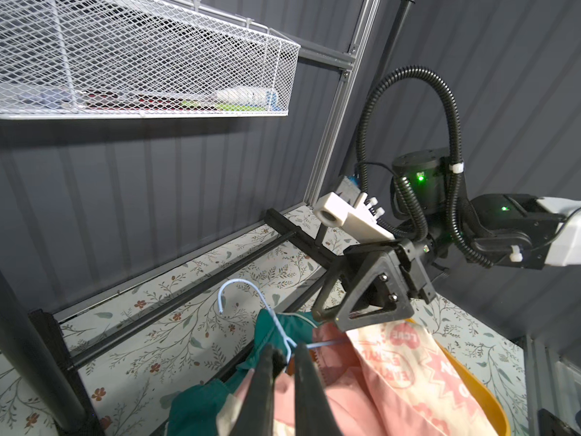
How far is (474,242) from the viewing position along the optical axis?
0.888 ft

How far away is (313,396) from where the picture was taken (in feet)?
0.22

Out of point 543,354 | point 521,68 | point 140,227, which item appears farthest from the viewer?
point 543,354

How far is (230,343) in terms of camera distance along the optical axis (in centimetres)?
45.3

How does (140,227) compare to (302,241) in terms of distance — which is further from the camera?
(302,241)

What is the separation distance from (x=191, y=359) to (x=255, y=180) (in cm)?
43.3

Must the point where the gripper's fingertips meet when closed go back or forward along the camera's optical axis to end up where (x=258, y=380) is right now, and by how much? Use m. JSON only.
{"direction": "back", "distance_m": 0.021}

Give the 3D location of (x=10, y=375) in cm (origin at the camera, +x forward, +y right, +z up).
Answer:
(33.5, -40.1, -21.0)

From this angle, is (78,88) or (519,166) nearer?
(78,88)

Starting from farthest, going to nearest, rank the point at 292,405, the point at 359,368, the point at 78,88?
the point at 359,368, the point at 78,88, the point at 292,405

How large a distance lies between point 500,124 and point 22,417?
0.99 metres

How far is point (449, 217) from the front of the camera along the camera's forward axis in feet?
0.91

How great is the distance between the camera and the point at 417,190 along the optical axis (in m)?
0.28

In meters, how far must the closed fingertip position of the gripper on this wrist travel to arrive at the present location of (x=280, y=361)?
0.02

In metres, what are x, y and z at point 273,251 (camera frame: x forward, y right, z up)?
(0.683, -0.048, -0.087)

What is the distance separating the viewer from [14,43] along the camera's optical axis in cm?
18.0

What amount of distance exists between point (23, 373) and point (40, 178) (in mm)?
245

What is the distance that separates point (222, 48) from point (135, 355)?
18.31 inches

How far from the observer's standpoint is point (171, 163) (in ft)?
1.54

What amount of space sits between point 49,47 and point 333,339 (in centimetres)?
37.8

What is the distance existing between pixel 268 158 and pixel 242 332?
1.386ft

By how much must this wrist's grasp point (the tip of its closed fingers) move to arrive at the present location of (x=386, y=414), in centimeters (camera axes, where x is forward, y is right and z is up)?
(12.2, 8.7, -11.2)

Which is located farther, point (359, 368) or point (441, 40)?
point (441, 40)

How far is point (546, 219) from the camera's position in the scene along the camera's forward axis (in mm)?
253

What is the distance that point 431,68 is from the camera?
2.064 feet

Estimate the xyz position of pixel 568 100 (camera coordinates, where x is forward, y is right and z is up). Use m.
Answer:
(0.513, 0.563, 0.224)

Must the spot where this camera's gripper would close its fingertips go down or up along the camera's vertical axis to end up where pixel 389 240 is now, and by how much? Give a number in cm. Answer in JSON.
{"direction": "up", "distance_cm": 2.7}
